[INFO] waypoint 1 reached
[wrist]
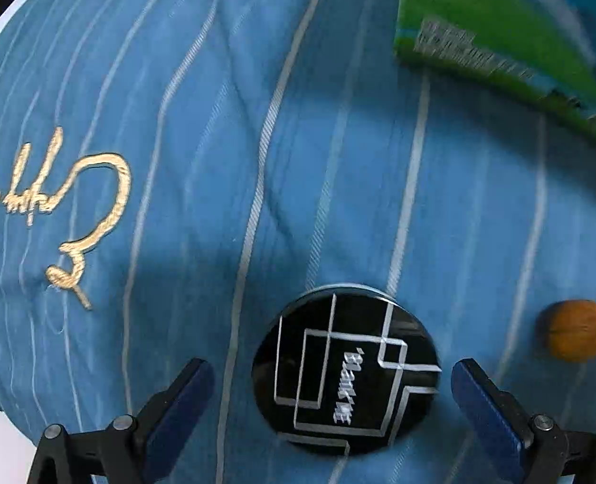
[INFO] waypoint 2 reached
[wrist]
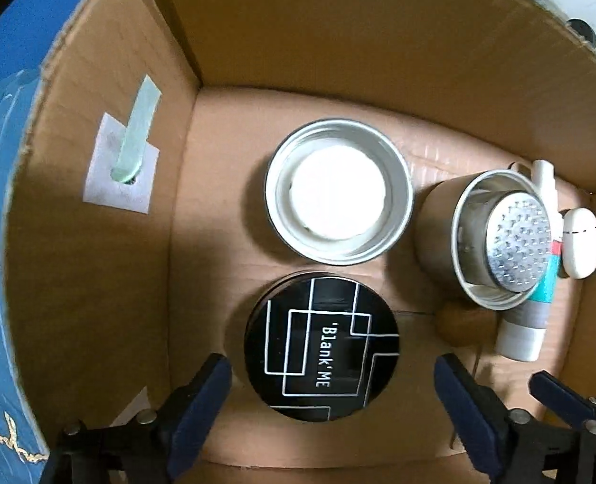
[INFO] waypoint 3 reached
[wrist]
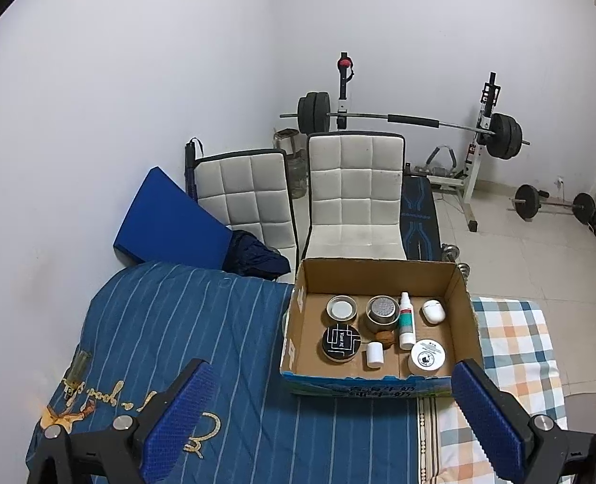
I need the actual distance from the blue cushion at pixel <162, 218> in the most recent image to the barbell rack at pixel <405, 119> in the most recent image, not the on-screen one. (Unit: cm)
It comes to 151.4cm.
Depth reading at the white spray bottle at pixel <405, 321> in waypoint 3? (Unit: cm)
Around 53.6cm.
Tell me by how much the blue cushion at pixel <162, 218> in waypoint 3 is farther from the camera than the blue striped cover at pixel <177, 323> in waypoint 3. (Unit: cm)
Something like 24.8cm.
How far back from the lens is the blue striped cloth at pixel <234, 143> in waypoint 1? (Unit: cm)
It's about 13.4cm away.
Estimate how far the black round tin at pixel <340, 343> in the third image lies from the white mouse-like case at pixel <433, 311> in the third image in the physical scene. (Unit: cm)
That's roughly 21.1cm.
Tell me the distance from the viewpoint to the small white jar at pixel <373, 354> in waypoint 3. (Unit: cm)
I'd say 50.0cm.
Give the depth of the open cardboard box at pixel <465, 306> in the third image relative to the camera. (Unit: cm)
48.1cm from the camera.
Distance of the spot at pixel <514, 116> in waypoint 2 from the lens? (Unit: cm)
Close to 11.0cm.
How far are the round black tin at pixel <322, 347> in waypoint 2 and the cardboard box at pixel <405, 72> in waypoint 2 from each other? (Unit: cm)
Best guess: 12.7cm.
